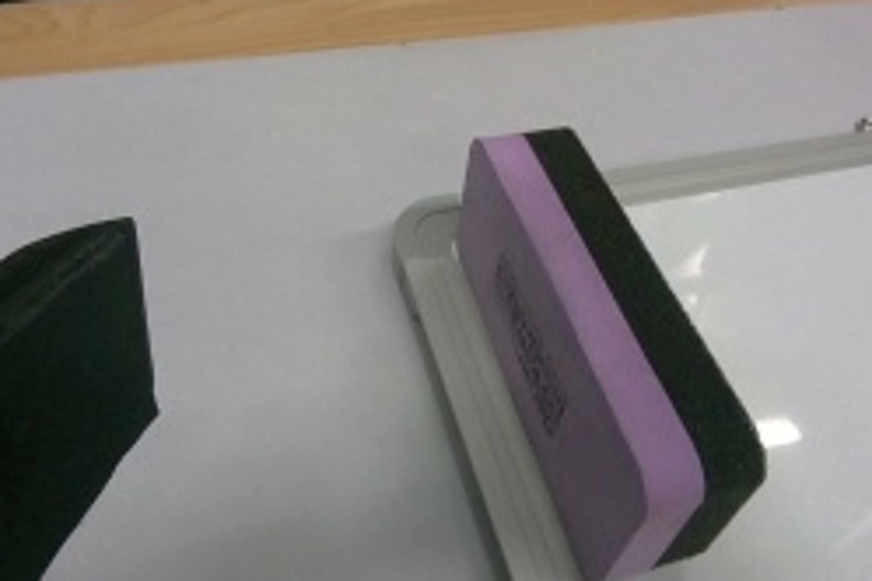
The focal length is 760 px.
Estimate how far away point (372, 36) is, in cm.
37.4
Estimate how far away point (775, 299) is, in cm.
24.0
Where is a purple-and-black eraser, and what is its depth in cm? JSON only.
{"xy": [642, 435], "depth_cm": 14.8}
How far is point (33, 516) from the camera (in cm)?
6.7
